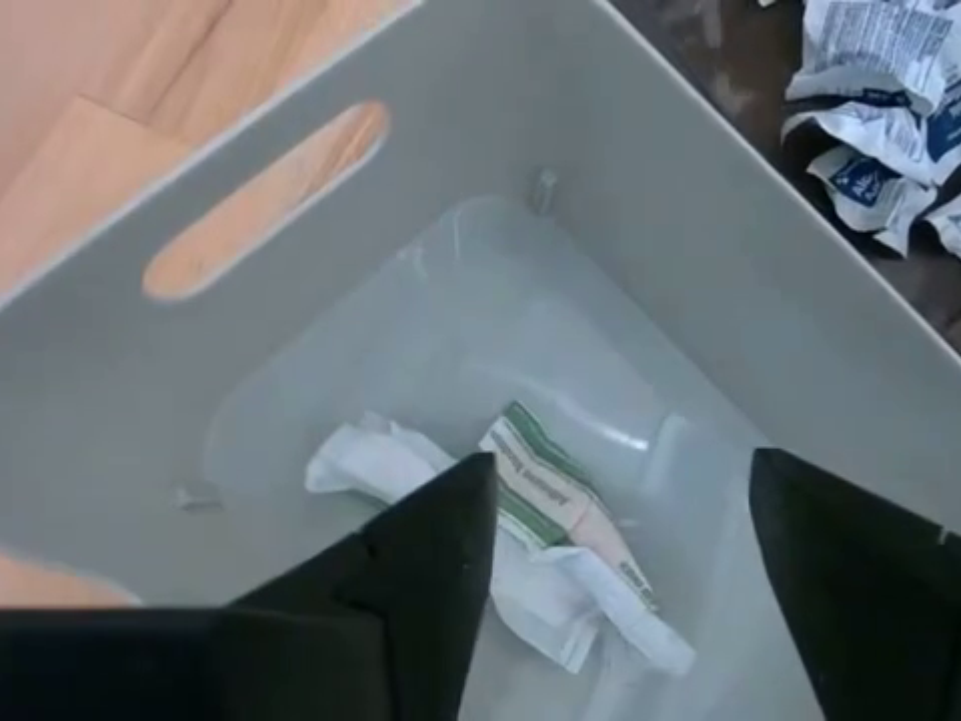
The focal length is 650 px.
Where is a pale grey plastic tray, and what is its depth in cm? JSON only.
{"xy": [105, 397], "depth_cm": 12.1}
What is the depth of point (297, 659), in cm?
4.3
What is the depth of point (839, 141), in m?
0.21
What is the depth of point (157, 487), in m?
0.15
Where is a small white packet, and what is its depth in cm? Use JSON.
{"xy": [879, 199], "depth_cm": 20.2}
